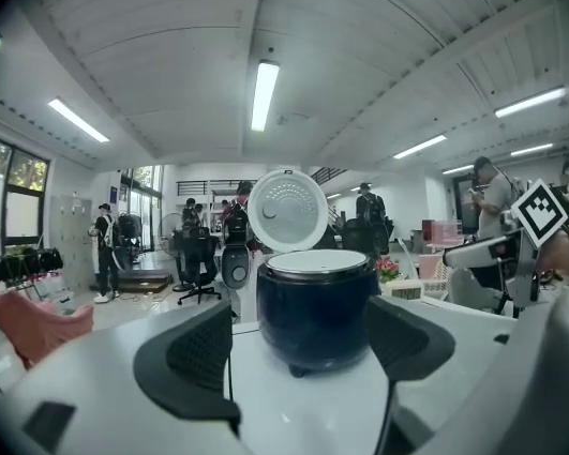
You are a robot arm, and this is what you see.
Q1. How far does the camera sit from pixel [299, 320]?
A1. The range from the camera to pixel [299, 320] is 0.27m.

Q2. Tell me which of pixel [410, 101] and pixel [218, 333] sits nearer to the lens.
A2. Weighing pixel [410, 101] against pixel [218, 333] for camera distance, the nearer is pixel [218, 333].

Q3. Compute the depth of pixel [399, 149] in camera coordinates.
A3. Along the camera's viewing axis, pixel [399, 149] is 3.19m out.

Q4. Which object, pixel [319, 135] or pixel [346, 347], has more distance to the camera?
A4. Given pixel [319, 135] and pixel [346, 347], the farther one from the lens is pixel [319, 135].

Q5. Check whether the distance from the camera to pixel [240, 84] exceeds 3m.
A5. No.

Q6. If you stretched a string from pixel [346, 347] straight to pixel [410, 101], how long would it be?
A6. The distance of pixel [346, 347] from pixel [410, 101] is about 3.06m.

